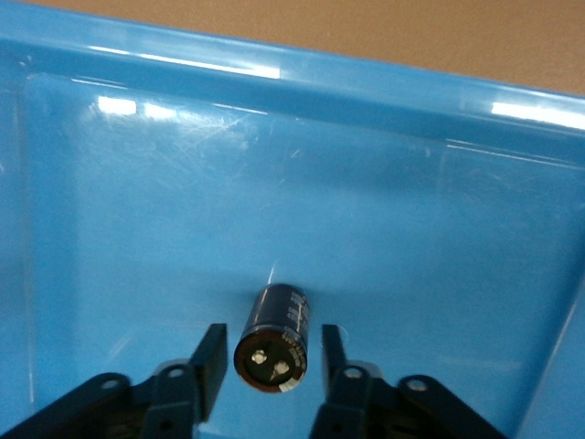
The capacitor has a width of 2.7 cm.
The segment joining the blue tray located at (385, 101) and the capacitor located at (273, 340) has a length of 10.2 cm.
